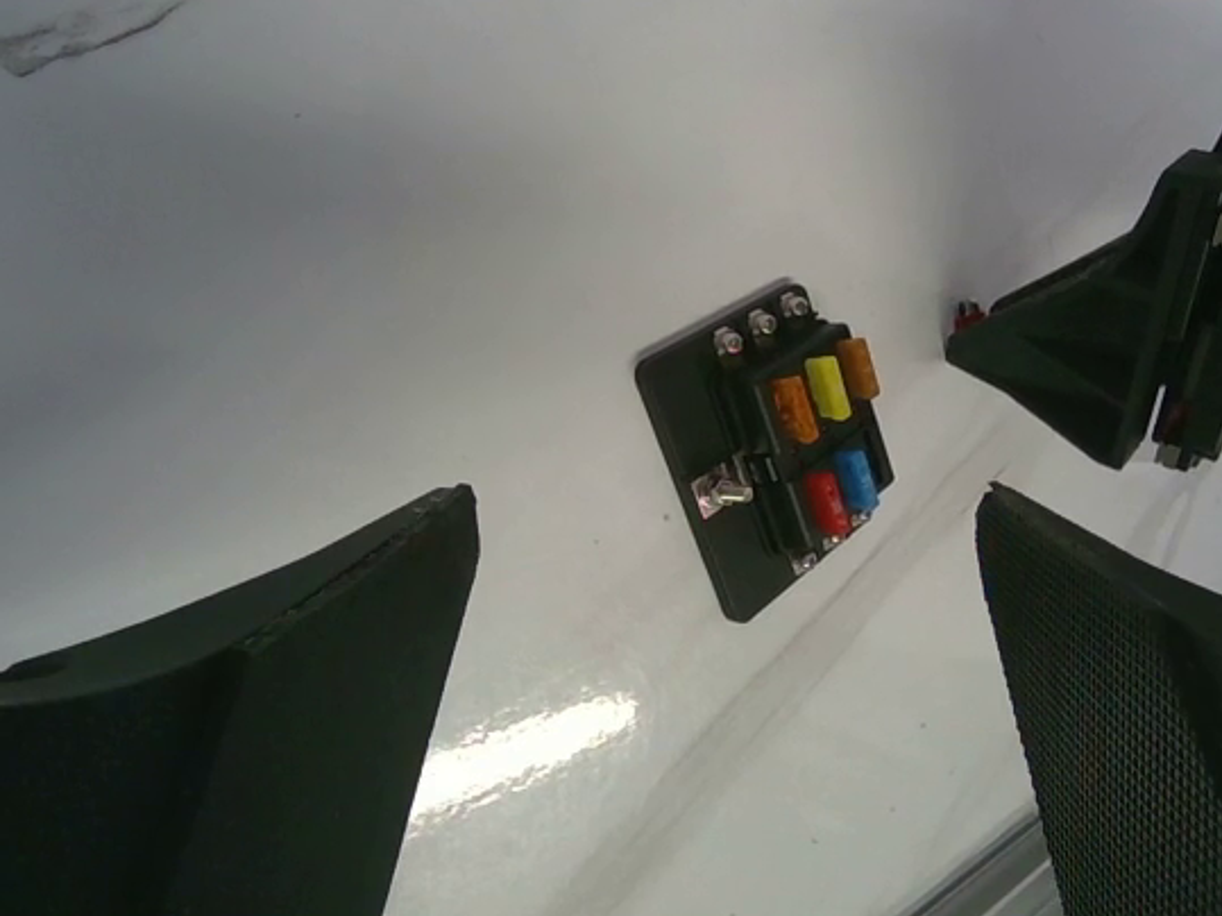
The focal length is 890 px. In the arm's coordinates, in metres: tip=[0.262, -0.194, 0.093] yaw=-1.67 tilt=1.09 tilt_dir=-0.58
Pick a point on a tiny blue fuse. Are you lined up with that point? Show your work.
Tiny blue fuse: at (853, 468)
Going straight down, the gripper lands at: (466, 474)
Error right in the image ~ 0.105 m
Error up in the image ~ -0.002 m
Image right, in the arm's axes = (cos(yaw), sin(yaw)) = (cos(-1.67), sin(-1.67)) = (-0.099, -0.995)
Image up, in the arm's axes = (-sin(yaw), cos(yaw)) = (0.995, -0.099)
Move = error right * image right + error up * image up = 0.105 * (-0.099, -0.995) + (-0.002) * (0.995, -0.099) = (-0.012, -0.104) m
Target = tip + move = (0.262, -0.194) + (-0.012, -0.104) = (0.250, -0.298) m
Length of the move = sqrt((-0.012)**2 + (-0.104)**2) = 0.105 m
Lined up (within 0.02 m)? 0.105 >= 0.02, so no
